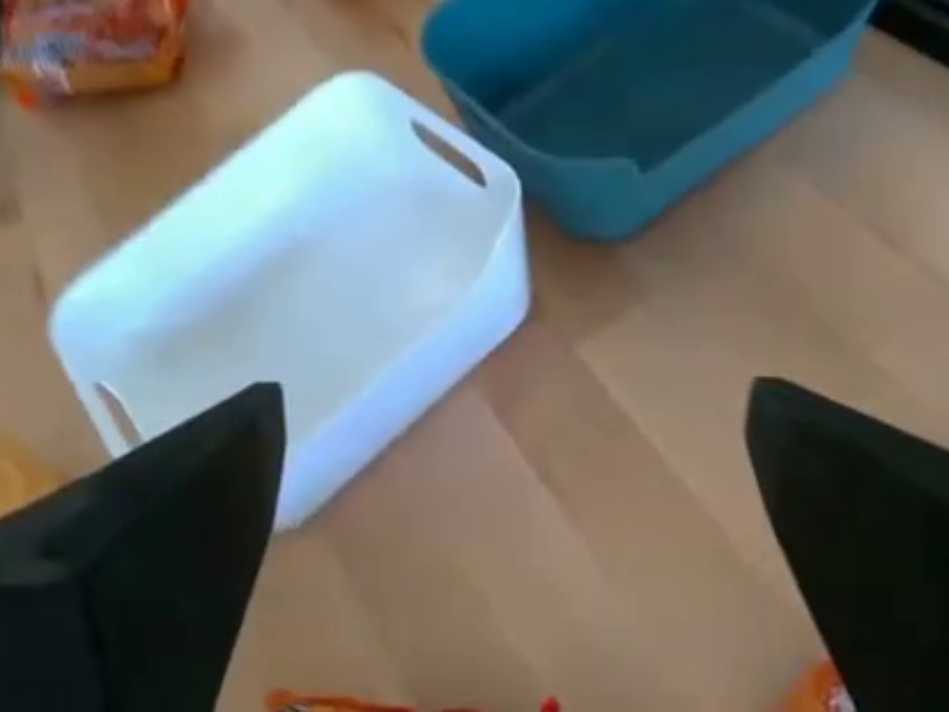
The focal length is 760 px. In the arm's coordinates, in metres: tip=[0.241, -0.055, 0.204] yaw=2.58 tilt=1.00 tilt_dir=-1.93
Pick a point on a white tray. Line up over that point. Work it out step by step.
White tray: pixel (309, 311)
Going straight down, the gripper lands at: (650, 664)
Offset right in the image: about -0.150 m
Offset up in the image: about 0.178 m
Image right, in the arm's axes = (cos(yaw), sin(yaw)) = (cos(2.58), sin(2.58)) = (-0.846, 0.533)
Image up, in the arm's axes = (-sin(yaw), cos(yaw)) = (-0.533, -0.846)
Move = offset right * image right + offset up * image up = -0.150 * (-0.846, 0.533) + 0.178 * (-0.533, -0.846) = (0.032, -0.231) m
Target = tip + move = (0.241, -0.055) + (0.032, -0.231) = (0.273, -0.286) m
Length of the move = sqrt(0.032^2 + (-0.231)^2) = 0.233 m
Lined up before moving (within 0.02 m)? 0.233 >= 0.02, so no
